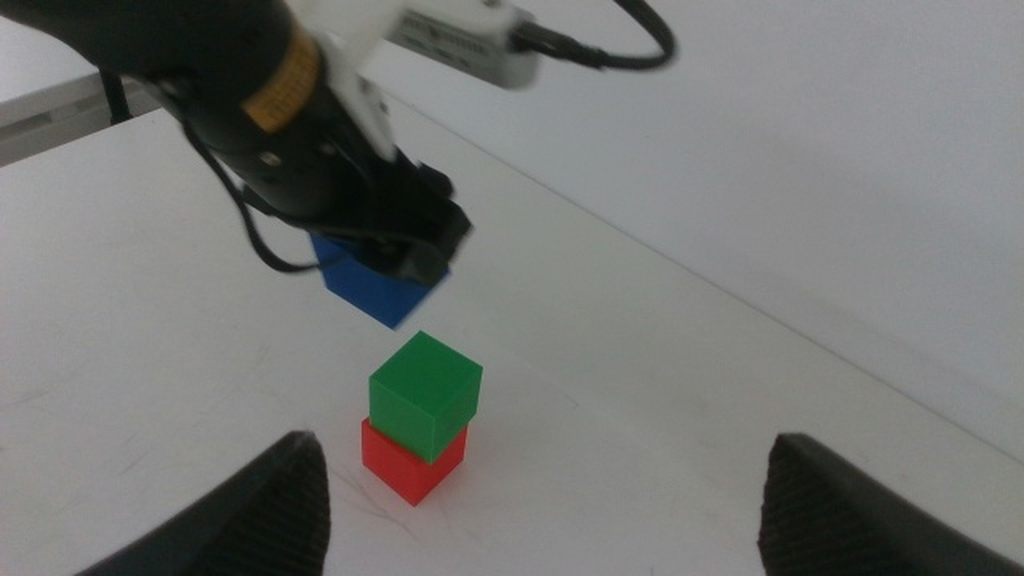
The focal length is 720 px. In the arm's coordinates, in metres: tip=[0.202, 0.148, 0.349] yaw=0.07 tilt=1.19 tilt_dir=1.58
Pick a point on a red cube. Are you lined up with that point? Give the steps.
Red cube: at (413, 477)
Spot straight below the gripper: below the picture
Gap right in the picture ≈ -0.027 m
Gap up in the picture ≈ 0.198 m
Picture right, in the arm's axes = (cos(yaw), sin(yaw)) = (cos(0.07), sin(0.07)) = (0.998, 0.070)
Picture up, in the arm's axes = (-sin(yaw), cos(yaw)) = (-0.070, 0.998)
Move = gap right · picture right + gap up · picture up = -0.027 · (0.998, 0.070) + 0.198 · (-0.070, 0.998) = (-0.041, 0.196) m
Target = tip + move = (0.202, 0.148) + (-0.041, 0.196) = (0.161, 0.344) m
Distance to move = √((-0.041)² + 0.196²) = 0.200 m
Lined up (within 0.02 m)? 0.200 ≥ 0.02, so no
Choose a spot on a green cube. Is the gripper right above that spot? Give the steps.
Green cube: at (424, 384)
Spot straight below the gripper: below the picture
Gap right in the picture ≈ -0.026 m
Gap up in the picture ≈ 0.212 m
Picture right, in the arm's axes = (cos(yaw), sin(yaw)) = (cos(0.07), sin(0.07)) = (0.998, 0.070)
Picture up, in the arm's axes = (-sin(yaw), cos(yaw)) = (-0.070, 0.998)
Move = gap right · picture right + gap up · picture up = -0.026 · (0.998, 0.070) + 0.212 · (-0.070, 0.998) = (-0.041, 0.210) m
Target = tip + move = (0.202, 0.148) + (-0.041, 0.210) = (0.161, 0.358) m
Distance to move = √((-0.041)² + 0.210²) = 0.214 m
Lined up (within 0.02 m)? 0.214 ≥ 0.02, so no
